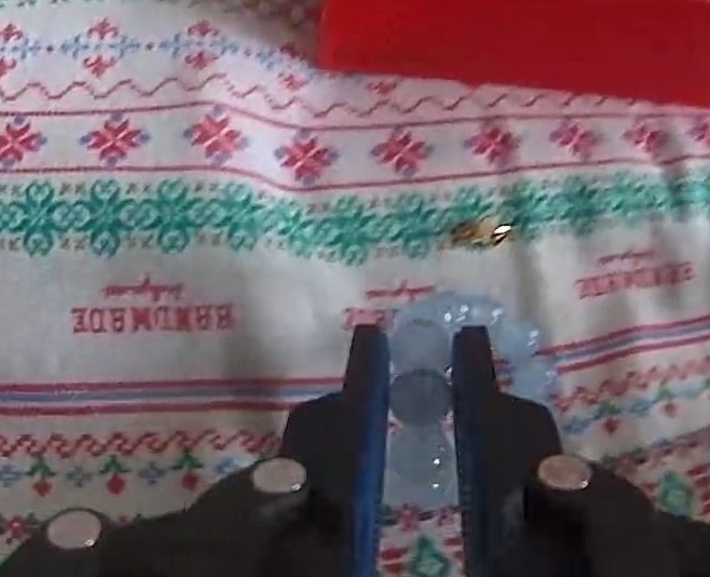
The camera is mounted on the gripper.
**Is point (136, 188) nearer than 20 cm to the camera or not? Return JSON.**
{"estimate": true}

**Is point (379, 437) nearer than 4.7 cm to the camera or not? Return JSON.**
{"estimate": false}

**Is point (242, 19) nearer than 13 cm to the camera or not? Return JSON.**
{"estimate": false}

**Is point (637, 317) nearer than 30 cm to the camera or not? Return JSON.**
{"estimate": true}

**Is point (217, 370) nearer than 20 cm to the camera or not? Return JSON.**
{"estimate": true}

**Is point (98, 152) nearer than 7 cm to the camera or not? Return JSON.**
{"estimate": false}

